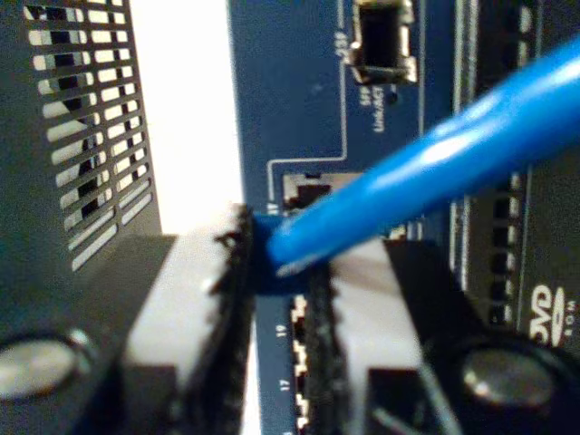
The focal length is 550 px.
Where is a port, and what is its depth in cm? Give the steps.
Location: (379, 53)
Edge pixels: (352, 42), (409, 42)
Size in pixels = 409 - 352 = 57 px
Real size: about 1.1 cm
Depth = focal length * real size / size in pixels = 550 * 1.1 / 57 = 10.6 cm
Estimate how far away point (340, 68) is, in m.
0.11
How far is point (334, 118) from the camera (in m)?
0.12
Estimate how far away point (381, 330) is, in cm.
6.9
